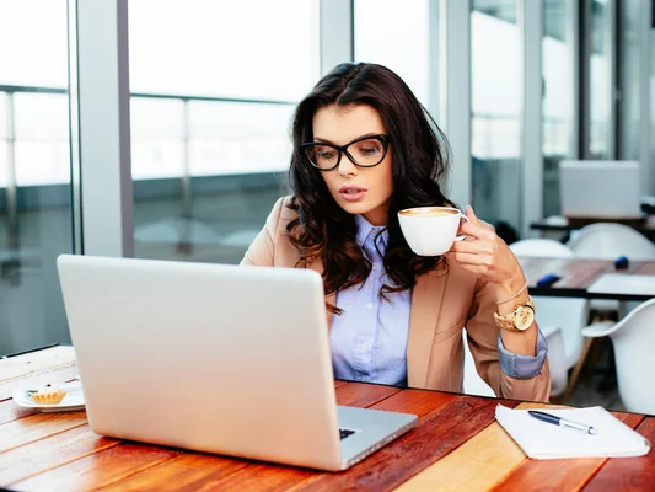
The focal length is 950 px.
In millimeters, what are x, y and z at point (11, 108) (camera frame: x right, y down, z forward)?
(-880, -382, 2666)

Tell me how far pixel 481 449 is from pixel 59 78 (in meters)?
1.83

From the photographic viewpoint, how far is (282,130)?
417 cm

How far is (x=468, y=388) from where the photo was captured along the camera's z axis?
2.91 meters

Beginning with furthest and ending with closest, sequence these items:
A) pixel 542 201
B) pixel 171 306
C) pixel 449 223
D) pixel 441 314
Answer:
pixel 542 201
pixel 441 314
pixel 449 223
pixel 171 306

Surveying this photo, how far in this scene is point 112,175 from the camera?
2.80m

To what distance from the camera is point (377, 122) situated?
2026 millimetres

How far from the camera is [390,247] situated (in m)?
2.11

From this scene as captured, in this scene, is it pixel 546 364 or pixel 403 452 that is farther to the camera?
pixel 546 364

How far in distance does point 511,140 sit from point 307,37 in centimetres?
323

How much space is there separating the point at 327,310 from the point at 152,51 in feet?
4.97

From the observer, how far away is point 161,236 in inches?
140

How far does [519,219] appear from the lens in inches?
285

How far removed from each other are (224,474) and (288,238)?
2.85 feet

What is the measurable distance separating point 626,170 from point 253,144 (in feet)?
8.68

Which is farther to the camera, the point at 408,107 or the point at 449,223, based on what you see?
the point at 408,107

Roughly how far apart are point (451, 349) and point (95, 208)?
1.25 m

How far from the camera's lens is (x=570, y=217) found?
19.4ft

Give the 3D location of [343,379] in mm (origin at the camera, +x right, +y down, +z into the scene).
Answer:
(34, 286, 2043)

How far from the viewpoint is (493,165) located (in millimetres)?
6613

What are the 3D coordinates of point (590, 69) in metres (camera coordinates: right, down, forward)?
(2.52, -1.69, 9.09)

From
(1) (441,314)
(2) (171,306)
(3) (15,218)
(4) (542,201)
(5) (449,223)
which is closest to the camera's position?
(2) (171,306)

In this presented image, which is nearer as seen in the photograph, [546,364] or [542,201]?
[546,364]
